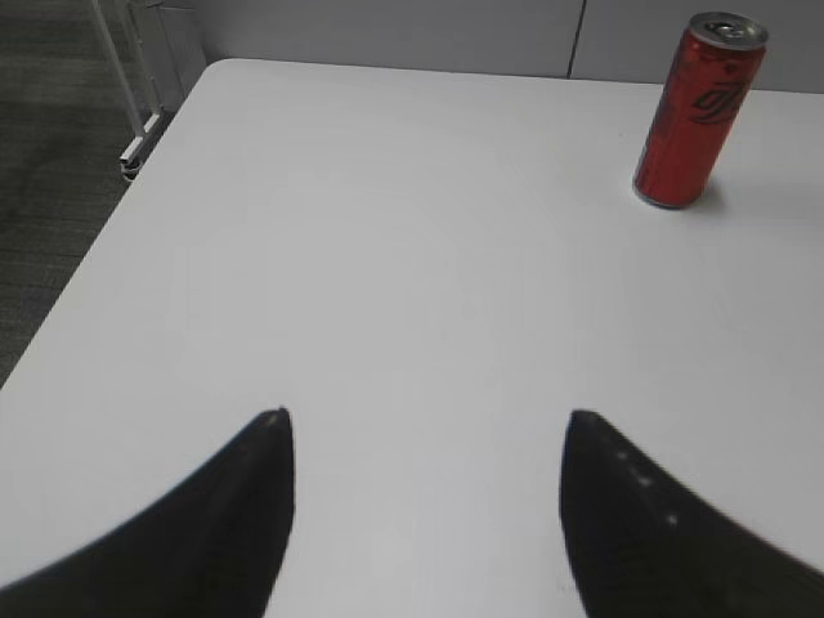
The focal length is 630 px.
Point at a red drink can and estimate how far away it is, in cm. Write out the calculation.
Pixel: (719, 54)
Edge pixels: (662, 95), (732, 124)
Size in pixels = √((732 - 662)² + (124 - 95)²) = 76 px
Physical size ≈ 5.5 cm
Depth = focal length · physical size / size in pixels = 630 · 5.5 / 76 = 45.6 cm
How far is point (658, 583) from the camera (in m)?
0.077
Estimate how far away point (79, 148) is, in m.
1.731
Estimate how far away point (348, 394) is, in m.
0.408
